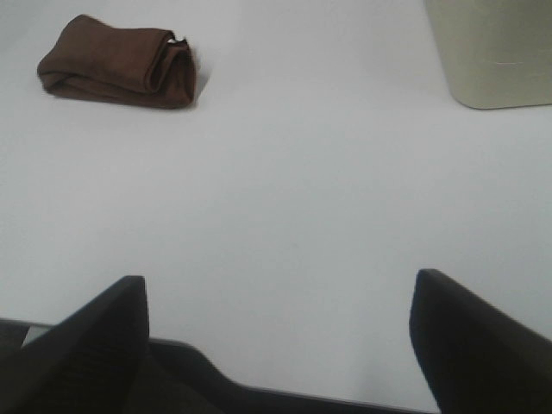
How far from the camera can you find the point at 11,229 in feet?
1.304

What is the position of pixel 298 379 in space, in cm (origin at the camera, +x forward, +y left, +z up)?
(31.0, -1.6, -13.4)

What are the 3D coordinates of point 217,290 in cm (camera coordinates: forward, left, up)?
(35.1, 4.7, -8.0)

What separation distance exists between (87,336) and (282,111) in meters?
0.379

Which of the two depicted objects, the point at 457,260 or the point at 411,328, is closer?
the point at 411,328

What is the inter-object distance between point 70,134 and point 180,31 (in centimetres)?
18.2

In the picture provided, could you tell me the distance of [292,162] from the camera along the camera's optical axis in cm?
41.1

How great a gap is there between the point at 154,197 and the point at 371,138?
214mm

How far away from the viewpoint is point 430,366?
0.356 ft

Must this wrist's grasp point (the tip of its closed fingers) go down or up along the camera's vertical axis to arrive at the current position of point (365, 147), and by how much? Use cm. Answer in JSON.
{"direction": "up", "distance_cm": 7.5}

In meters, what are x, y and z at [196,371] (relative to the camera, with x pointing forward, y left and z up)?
(0.319, 0.059, -0.132)

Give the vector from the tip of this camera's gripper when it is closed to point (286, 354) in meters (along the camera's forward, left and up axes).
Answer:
(0.200, -0.008, -0.089)

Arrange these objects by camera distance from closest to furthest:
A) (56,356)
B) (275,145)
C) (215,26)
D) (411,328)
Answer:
(56,356) → (411,328) → (275,145) → (215,26)

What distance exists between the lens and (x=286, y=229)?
37.5cm

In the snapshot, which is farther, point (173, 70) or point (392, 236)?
point (173, 70)

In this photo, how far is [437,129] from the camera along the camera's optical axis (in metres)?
0.417

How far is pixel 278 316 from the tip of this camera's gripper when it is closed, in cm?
22.5

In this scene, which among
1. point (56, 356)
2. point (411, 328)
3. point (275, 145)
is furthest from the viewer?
point (275, 145)

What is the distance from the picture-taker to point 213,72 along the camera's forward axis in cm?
48.4

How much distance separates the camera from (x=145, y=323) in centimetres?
11.8

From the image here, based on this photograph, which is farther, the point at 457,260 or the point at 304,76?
the point at 304,76

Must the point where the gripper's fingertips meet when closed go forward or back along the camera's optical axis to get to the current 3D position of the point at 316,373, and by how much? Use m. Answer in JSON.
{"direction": "forward", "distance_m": 0.191}

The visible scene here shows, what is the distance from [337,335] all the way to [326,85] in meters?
0.259

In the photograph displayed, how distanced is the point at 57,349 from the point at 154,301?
0.283 meters

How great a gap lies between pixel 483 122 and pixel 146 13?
0.416 m

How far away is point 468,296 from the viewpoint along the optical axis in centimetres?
10.1

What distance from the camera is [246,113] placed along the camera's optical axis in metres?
0.449
